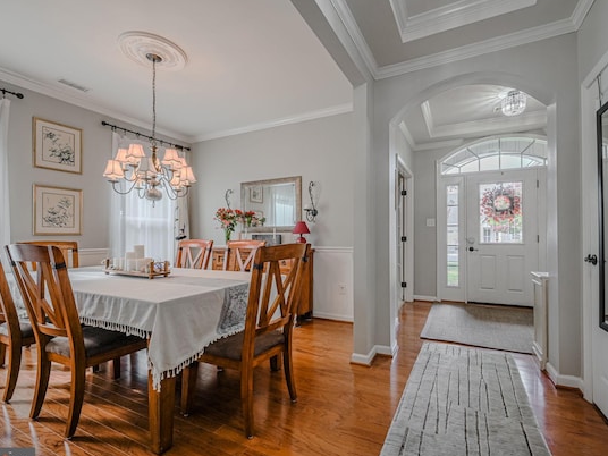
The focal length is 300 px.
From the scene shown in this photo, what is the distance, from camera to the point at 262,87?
11.2 feet

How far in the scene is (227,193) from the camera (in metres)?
4.77

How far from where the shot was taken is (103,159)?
395 centimetres

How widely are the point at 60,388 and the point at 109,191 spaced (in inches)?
99.2

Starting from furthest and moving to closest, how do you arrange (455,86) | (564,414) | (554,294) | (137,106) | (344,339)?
1. (137,106)
2. (344,339)
3. (455,86)
4. (554,294)
5. (564,414)

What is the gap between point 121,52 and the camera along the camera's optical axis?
2766 mm

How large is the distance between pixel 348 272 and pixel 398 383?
5.69 ft

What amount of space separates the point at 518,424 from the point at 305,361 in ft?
5.02

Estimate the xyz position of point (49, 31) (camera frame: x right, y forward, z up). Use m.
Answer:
(-1.99, 2.52, 1.55)

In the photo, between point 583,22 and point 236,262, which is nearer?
point 583,22

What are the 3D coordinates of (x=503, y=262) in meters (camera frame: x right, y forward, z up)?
(3.06, 4.48, -0.53)

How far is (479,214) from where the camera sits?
465cm

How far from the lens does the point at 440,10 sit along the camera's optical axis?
2150mm

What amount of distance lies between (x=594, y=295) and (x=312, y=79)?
2.99 metres

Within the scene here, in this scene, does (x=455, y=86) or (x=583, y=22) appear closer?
(x=583, y=22)

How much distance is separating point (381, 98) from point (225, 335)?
237cm

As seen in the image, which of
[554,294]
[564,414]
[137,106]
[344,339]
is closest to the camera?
[564,414]

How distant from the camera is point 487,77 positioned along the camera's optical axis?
7.85 feet

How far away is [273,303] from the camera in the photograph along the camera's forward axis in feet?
6.11

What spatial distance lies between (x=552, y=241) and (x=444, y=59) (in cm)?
167

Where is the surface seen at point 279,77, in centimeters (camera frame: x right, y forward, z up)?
(-24, 317, 155)

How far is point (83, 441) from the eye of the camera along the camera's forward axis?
161 cm
